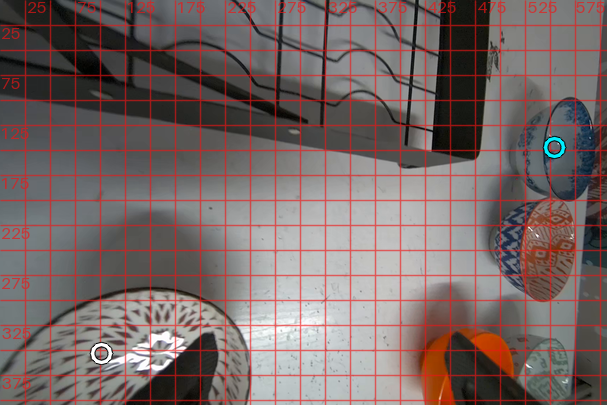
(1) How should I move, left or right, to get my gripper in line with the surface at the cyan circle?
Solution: Right
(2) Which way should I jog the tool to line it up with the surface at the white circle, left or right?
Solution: Left
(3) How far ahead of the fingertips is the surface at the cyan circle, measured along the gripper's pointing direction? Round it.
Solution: 11 inches
